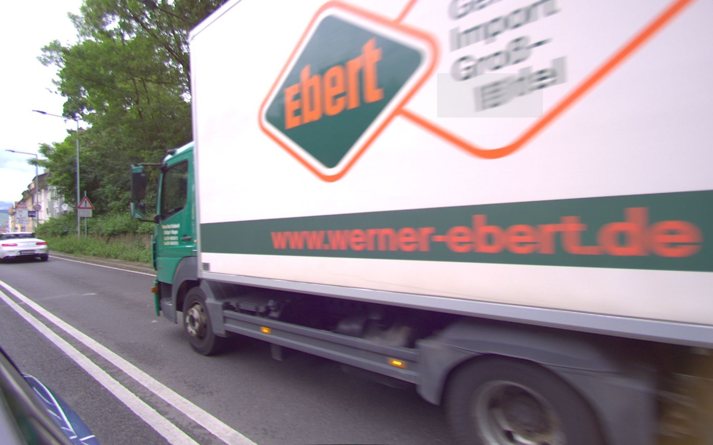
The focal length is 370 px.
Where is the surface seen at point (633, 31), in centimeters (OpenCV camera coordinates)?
(113, -74, 148)

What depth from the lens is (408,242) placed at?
2124 mm

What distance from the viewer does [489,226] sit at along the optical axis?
6.17 feet

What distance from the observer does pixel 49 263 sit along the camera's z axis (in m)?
16.3

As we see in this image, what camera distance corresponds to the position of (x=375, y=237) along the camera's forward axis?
7.41 feet

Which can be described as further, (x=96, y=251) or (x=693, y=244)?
(x=96, y=251)

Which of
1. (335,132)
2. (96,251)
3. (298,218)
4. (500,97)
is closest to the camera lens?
(500,97)

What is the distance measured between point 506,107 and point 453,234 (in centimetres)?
68

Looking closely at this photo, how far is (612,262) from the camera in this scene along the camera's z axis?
5.00 ft

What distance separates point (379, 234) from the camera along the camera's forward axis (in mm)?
2348

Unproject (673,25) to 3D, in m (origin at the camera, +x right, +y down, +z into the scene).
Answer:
(1.22, -0.72, 1.40)

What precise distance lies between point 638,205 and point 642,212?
0.03m

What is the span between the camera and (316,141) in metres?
2.63

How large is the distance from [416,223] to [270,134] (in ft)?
5.01

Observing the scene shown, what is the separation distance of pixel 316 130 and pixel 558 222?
5.36 ft

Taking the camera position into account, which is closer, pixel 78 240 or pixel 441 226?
pixel 441 226

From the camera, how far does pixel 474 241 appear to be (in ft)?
6.26

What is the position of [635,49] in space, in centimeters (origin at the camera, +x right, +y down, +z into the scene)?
(113, -66, 147)

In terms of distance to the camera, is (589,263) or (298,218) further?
(298,218)

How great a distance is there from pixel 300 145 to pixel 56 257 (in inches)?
895

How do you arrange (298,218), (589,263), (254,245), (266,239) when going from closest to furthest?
(589,263) → (298,218) → (266,239) → (254,245)

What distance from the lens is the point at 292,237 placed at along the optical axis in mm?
2815

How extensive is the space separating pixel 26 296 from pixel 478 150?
10146mm
